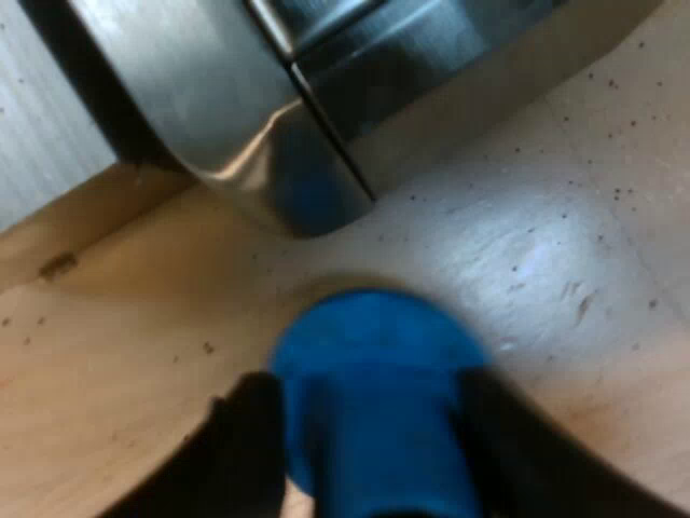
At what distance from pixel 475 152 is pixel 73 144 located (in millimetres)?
88

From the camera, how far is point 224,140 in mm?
100

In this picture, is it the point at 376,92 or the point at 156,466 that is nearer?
the point at 376,92

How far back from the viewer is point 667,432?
0.519ft

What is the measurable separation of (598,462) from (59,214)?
93 mm

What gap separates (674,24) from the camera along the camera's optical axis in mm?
148

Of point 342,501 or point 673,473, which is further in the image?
point 673,473

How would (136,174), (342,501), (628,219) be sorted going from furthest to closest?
(628,219) > (136,174) > (342,501)

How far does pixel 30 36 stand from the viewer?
0.329 ft

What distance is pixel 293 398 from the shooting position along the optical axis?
118mm

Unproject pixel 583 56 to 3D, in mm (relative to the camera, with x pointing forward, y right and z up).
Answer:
(124, 43, 41)

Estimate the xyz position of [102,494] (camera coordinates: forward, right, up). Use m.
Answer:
(0.162, -0.062, -0.054)

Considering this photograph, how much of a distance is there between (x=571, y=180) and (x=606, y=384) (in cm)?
4.9

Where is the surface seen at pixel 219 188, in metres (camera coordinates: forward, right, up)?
(0.107, -0.022, 0.014)

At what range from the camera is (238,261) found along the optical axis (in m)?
0.155

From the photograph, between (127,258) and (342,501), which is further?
(127,258)

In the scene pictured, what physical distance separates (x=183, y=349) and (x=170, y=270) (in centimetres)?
1.9

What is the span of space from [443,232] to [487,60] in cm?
5.7

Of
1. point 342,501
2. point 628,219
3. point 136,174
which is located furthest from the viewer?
point 628,219

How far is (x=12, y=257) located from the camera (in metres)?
0.123

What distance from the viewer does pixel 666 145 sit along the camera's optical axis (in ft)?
0.496

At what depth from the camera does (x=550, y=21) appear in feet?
0.332

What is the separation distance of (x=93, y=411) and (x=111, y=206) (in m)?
0.058
